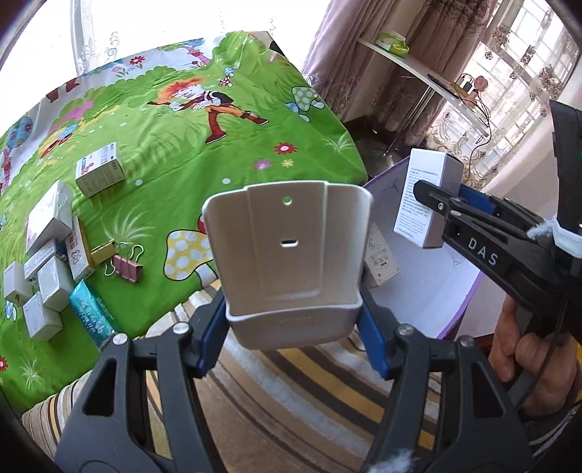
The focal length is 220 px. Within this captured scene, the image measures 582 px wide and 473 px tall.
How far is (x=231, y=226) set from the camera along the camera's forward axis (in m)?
0.09

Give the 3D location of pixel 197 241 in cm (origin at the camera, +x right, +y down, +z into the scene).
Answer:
(-10.4, 1.6, 22.3)

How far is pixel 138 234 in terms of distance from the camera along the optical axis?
208 millimetres

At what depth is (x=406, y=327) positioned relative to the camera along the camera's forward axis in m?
0.07

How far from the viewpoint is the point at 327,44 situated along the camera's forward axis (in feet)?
2.24

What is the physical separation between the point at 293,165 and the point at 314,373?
262mm

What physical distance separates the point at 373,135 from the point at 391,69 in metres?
0.54

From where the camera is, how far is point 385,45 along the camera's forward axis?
0.66 meters

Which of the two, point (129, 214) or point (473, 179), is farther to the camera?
point (473, 179)

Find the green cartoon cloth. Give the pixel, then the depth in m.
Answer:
(175,146), 0.281 m

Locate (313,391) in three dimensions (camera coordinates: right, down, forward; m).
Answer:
(0.011, 0.096, 0.104)

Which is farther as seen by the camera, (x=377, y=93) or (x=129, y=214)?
(x=377, y=93)

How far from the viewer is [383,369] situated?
0.06 metres

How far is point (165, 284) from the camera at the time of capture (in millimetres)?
192

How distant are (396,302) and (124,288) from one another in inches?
15.99

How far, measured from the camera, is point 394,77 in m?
1.19

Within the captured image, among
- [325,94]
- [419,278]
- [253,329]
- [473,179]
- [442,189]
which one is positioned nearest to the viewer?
[253,329]

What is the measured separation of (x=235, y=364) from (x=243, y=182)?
0.22 meters

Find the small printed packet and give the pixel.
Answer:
[380,255]
